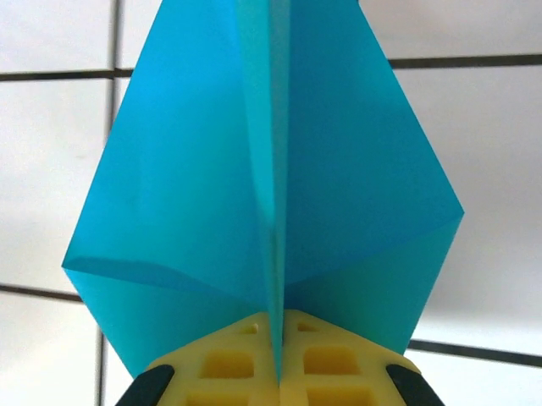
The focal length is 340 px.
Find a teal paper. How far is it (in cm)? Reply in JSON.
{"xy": [257, 232], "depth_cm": 8.1}
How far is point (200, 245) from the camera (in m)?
0.08
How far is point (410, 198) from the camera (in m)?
0.08
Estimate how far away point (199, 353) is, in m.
0.07
